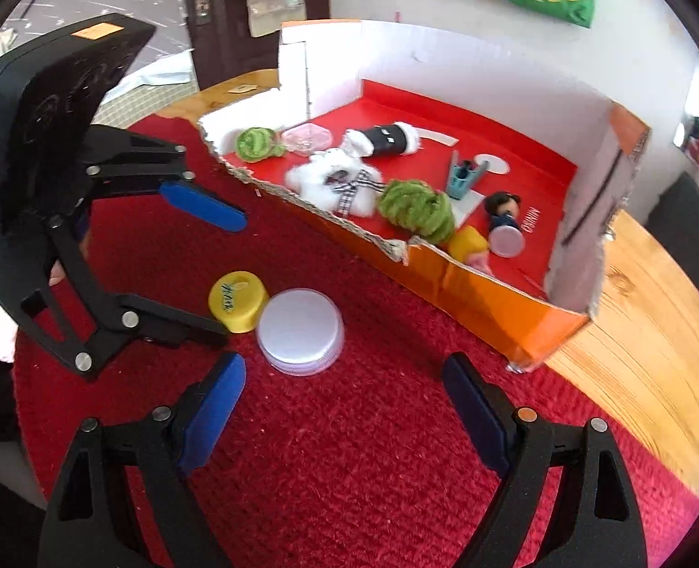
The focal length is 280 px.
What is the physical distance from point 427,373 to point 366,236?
0.219ft

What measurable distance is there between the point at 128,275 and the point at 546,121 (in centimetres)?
35.8

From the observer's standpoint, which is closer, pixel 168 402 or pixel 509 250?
pixel 168 402

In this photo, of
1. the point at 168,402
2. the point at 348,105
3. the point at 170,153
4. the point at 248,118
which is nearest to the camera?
the point at 168,402

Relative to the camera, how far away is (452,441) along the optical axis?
10.1cm

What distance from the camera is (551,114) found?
0.556 ft

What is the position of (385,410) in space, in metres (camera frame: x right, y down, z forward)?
(0.015, 0.053, 0.110)

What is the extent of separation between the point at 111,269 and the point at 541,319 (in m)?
0.252

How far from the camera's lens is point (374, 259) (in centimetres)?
14.3

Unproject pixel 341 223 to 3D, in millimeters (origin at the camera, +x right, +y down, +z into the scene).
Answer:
(-3, -22, 101)

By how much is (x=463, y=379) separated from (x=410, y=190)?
0.097 meters

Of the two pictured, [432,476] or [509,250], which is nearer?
[432,476]

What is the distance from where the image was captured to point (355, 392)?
0.115 m

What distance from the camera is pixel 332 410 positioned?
0.363 feet

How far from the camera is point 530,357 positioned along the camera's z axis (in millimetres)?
105

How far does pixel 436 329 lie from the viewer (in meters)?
0.131

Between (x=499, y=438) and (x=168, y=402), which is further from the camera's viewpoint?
(x=168, y=402)

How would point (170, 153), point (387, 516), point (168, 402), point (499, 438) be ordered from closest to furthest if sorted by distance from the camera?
point (499, 438) → point (387, 516) → point (168, 402) → point (170, 153)

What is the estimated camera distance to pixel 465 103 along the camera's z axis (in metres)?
0.224

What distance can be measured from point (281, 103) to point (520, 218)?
234mm

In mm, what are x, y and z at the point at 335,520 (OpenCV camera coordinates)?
(-5, 93, 83)

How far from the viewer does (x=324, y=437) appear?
10.4 centimetres
